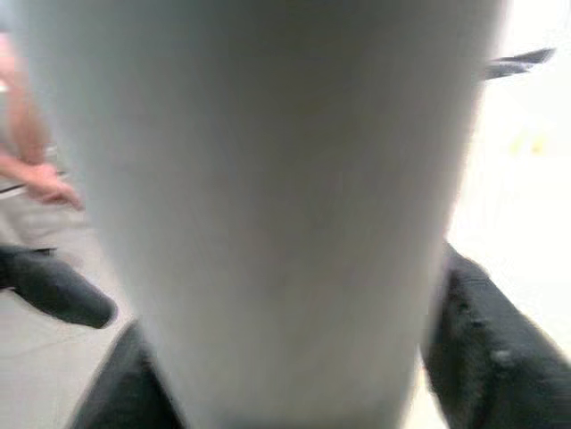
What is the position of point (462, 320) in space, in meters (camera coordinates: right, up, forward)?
(0.030, -0.019, 0.062)

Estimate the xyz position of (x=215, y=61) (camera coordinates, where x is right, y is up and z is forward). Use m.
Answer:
(-0.007, 0.014, 0.034)

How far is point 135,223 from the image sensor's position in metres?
0.044

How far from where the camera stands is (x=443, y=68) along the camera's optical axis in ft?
0.120

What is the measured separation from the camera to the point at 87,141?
0.040m

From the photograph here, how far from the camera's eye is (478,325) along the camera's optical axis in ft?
0.197

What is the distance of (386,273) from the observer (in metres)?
0.049

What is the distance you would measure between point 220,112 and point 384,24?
18 mm

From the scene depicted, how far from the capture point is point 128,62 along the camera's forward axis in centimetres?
3.5

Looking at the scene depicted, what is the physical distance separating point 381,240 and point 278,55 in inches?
1.01

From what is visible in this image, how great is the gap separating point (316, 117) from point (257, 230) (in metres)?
0.014

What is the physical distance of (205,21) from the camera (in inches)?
1.31

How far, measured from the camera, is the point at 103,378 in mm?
57

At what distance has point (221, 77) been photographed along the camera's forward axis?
1.37 inches

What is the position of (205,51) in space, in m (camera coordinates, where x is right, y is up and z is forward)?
(-0.008, 0.015, 0.034)
